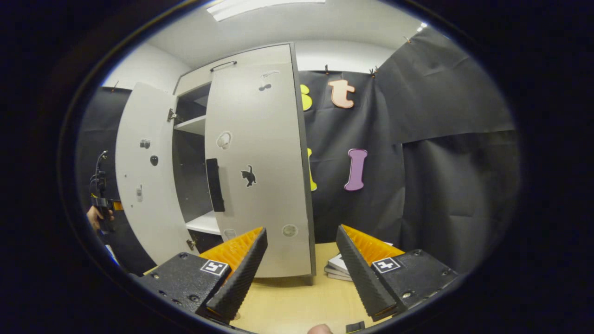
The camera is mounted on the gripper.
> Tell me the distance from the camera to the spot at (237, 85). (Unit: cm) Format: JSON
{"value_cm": 35.8}
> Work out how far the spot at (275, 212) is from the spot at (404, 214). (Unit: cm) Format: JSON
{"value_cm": 87.9}
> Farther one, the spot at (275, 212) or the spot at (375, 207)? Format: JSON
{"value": "spot at (375, 207)"}
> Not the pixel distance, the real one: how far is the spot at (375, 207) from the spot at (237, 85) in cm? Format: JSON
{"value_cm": 103.1}
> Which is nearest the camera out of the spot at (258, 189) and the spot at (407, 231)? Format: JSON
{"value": "spot at (258, 189)"}
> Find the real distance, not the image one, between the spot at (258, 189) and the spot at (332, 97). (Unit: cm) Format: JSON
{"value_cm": 83.2}
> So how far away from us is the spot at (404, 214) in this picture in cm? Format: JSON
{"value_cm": 75.7}
